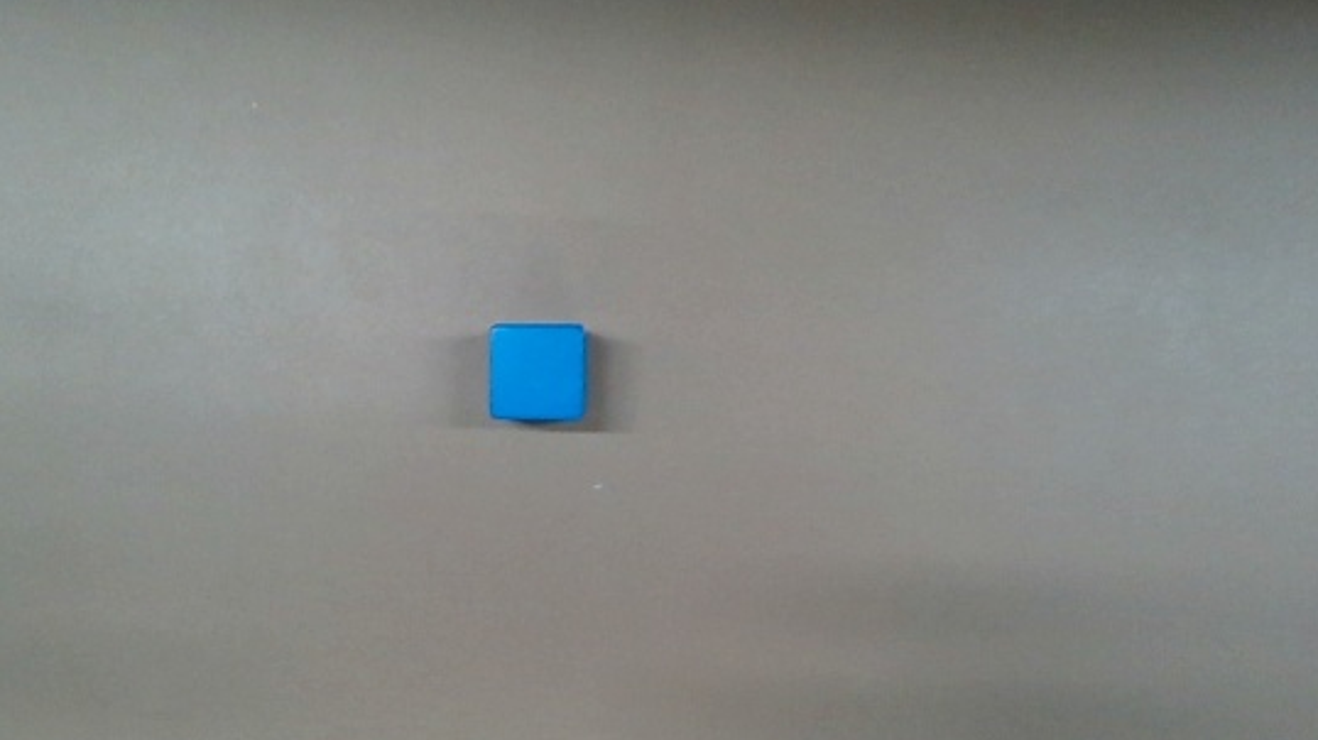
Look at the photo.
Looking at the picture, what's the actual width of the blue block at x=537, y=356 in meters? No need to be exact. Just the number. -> 0.05
